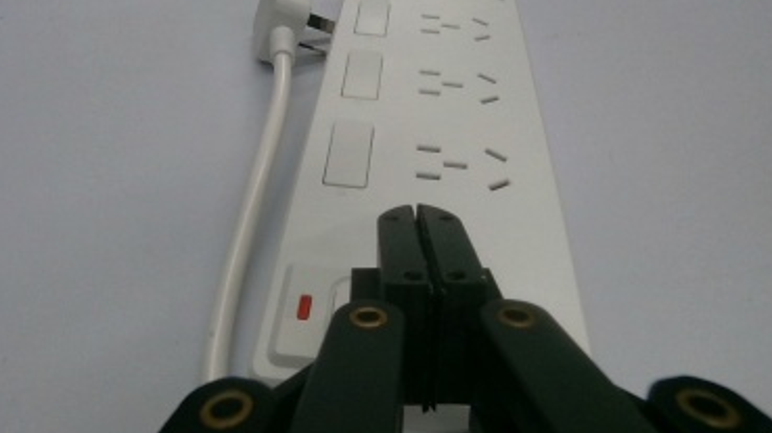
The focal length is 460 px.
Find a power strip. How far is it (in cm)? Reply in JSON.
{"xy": [425, 137], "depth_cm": 15.9}
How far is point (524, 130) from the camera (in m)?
0.17
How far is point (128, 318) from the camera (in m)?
0.14
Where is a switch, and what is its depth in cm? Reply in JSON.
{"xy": [362, 59], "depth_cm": 18.5}
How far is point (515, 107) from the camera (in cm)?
17.3
